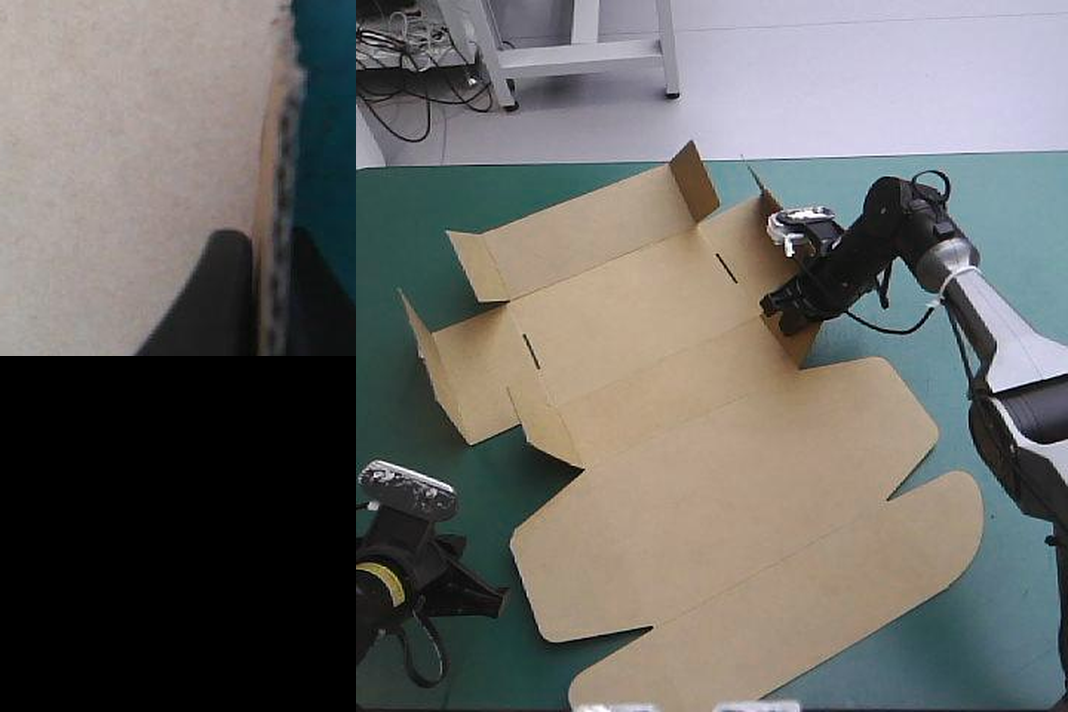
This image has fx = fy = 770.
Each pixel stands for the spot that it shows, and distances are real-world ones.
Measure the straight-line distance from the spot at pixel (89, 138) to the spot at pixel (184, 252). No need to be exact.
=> 0.03 m or so.
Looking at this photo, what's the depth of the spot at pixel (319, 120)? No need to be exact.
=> 0.14 m.
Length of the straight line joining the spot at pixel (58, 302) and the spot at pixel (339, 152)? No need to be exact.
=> Straight line: 0.07 m.
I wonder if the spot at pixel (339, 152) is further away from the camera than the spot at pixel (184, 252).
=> no
